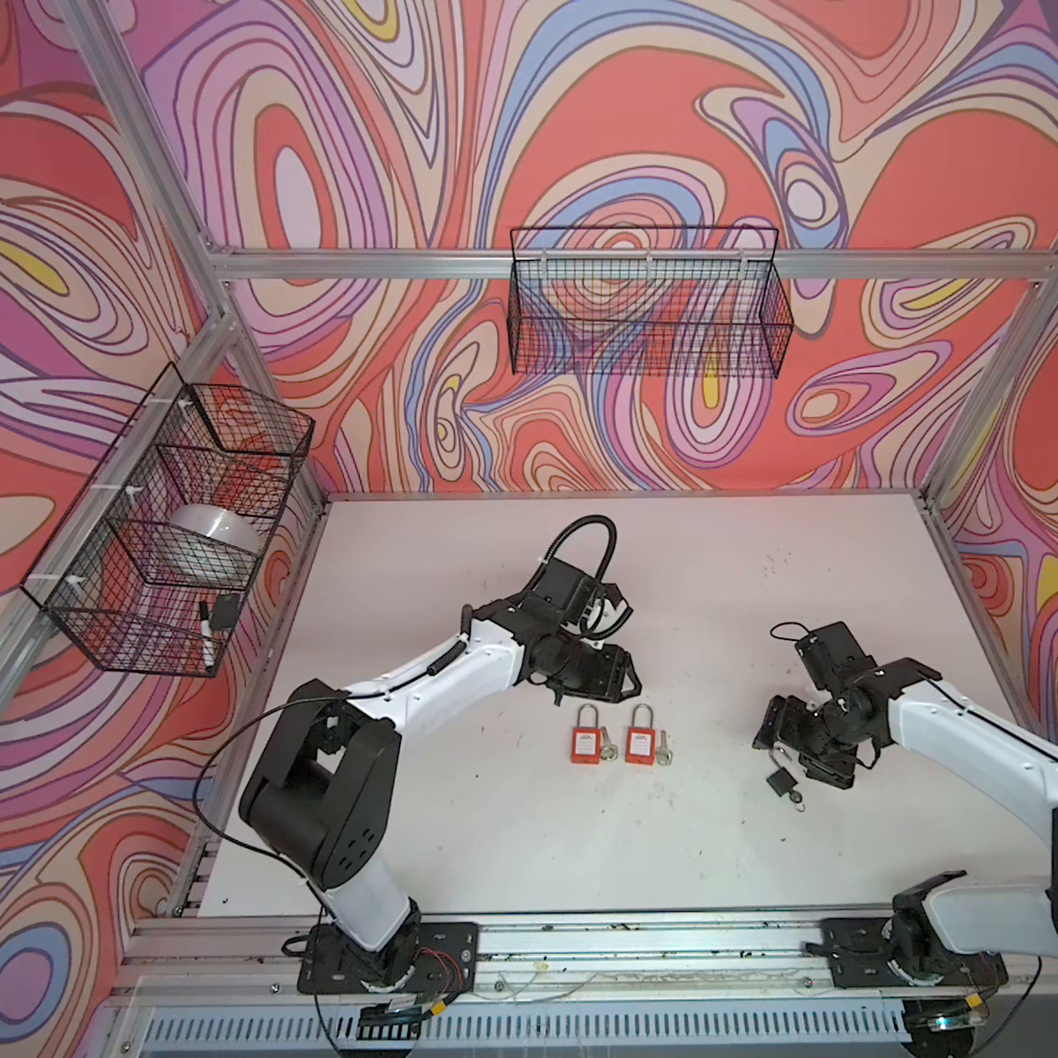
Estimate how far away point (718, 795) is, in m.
0.87
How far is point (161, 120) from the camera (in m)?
0.79
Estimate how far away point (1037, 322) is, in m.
0.99
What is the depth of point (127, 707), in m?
0.77
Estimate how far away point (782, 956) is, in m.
0.76
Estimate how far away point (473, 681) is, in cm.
57.9
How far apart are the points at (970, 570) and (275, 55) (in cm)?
129.6
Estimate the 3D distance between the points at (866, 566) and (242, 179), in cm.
110.8
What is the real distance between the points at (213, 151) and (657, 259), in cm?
58.7
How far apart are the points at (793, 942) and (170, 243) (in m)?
1.19
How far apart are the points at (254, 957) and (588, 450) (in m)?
0.89
